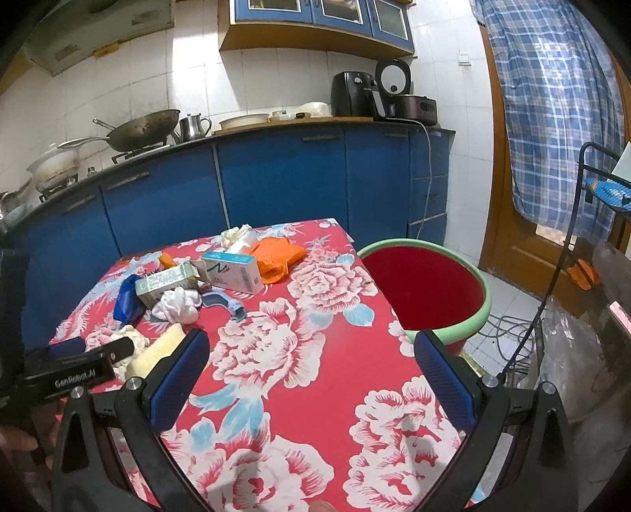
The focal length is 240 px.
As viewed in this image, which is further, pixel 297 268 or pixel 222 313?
pixel 297 268

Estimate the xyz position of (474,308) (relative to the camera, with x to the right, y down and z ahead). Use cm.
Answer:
(26.3, 7.6, 32.8)

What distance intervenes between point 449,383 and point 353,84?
123.8 cm

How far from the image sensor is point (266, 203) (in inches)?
30.83

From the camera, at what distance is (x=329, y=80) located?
1149mm

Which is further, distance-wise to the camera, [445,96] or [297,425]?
[445,96]

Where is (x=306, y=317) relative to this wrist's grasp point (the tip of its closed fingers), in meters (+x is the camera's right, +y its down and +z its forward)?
(-0.010, 0.026, 0.136)

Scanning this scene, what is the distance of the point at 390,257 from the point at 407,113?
3.217 ft

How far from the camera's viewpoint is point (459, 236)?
1.305 metres

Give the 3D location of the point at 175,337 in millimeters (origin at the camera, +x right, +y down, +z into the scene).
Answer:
(-135, 75, 202)

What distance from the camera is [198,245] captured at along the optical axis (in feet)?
1.613

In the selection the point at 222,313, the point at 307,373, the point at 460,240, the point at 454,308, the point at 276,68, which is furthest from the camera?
the point at 460,240

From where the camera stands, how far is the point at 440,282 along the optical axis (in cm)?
43.2

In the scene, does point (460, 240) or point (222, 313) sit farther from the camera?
point (460, 240)

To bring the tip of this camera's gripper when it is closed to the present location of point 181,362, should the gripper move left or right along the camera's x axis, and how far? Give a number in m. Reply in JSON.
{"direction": "left", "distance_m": 0.053}

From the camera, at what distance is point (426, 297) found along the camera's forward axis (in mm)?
469

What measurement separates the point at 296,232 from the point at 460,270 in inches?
12.82

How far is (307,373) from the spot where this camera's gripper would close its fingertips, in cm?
9.4

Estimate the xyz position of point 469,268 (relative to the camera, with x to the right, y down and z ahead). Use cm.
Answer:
(27.0, 1.1, 35.8)

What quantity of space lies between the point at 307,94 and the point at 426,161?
0.756 m

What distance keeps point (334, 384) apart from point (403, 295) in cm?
35.3

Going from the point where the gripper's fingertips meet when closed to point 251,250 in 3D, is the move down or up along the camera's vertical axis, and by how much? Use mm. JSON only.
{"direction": "up", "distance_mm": 55}

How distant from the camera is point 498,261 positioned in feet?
3.582

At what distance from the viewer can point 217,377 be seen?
0.651ft

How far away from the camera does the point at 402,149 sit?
97.4 cm

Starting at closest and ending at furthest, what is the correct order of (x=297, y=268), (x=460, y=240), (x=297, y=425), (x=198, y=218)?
1. (x=297, y=425)
2. (x=297, y=268)
3. (x=198, y=218)
4. (x=460, y=240)

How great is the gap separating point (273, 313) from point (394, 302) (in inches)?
12.67
